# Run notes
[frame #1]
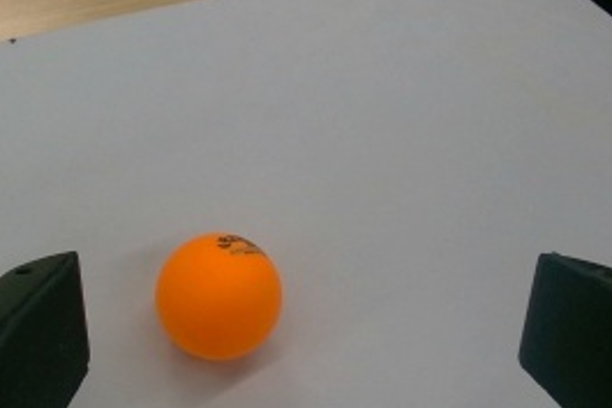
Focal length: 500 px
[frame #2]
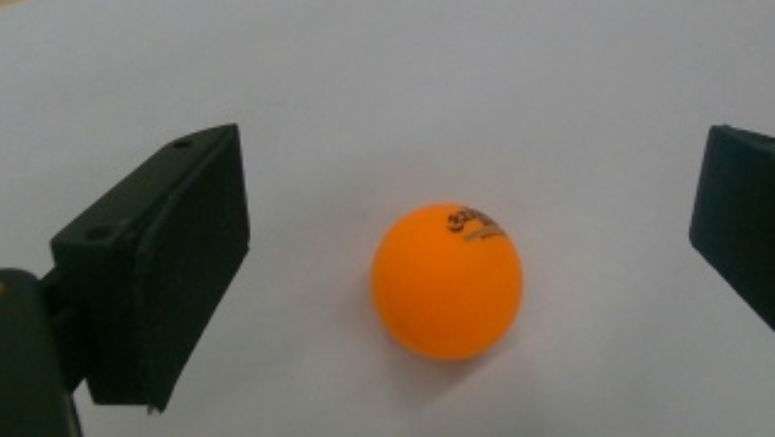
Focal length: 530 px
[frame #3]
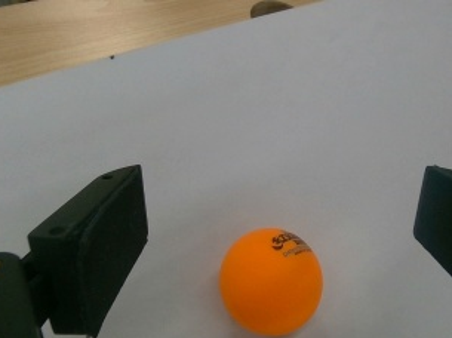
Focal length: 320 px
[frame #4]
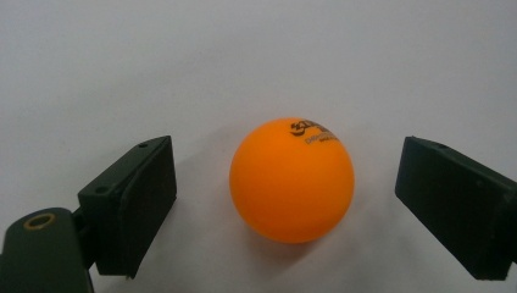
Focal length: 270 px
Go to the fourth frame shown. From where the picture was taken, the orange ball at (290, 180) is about 0.073 m away.
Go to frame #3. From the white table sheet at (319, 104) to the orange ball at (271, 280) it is 0.132 m.
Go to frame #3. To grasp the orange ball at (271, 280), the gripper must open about 0.038 m.
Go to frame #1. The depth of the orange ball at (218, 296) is 0.145 m.
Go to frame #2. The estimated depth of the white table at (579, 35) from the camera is 0.224 m.
